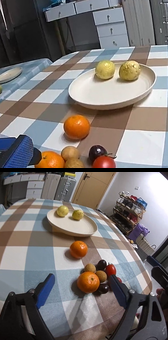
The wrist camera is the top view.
open gripper how much for the lone orange at (76, 127)? Use a full sentence. The physical width of the lone orange at (76, 127) comes out to 4.3 cm.
Next: the lone orange at (76, 127) or the cream plate at (95, 97), which is closer to the camera? Use a full sentence. Of the lone orange at (76, 127) and the cream plate at (95, 97), the camera is closer to the lone orange.
